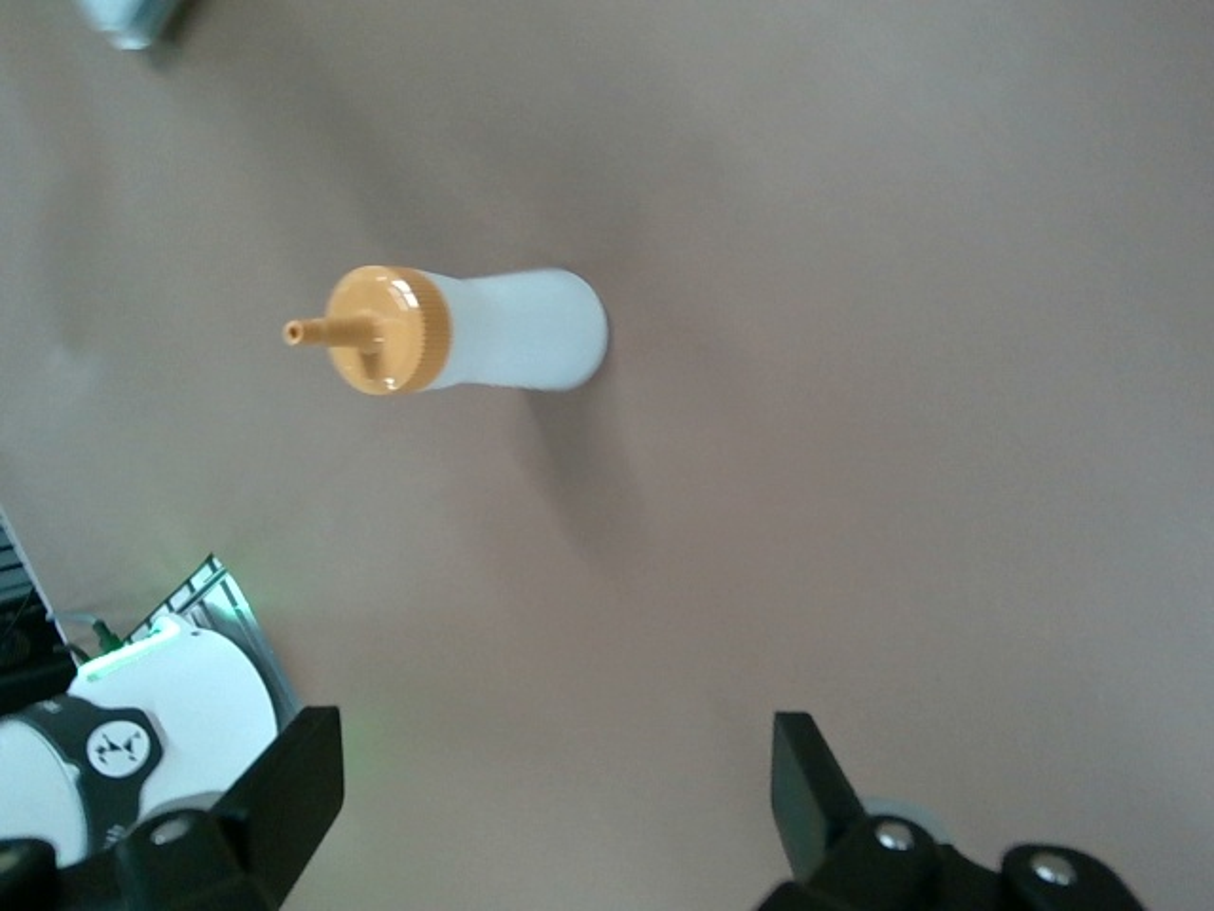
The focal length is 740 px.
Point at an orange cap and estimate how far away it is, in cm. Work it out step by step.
Position in the image: (386, 323)
Endpoints: (332, 293), (443, 366)
Size in the image = √((443 − 332)² + (366 − 293)²) = 133 px
Physical size ≈ 5.5 cm
Depth = focal length × physical size / size in the image = 740 × 5.5 / 133 = 30.6 cm
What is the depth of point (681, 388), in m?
0.410
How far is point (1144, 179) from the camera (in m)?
0.308
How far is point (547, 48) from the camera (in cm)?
41.8
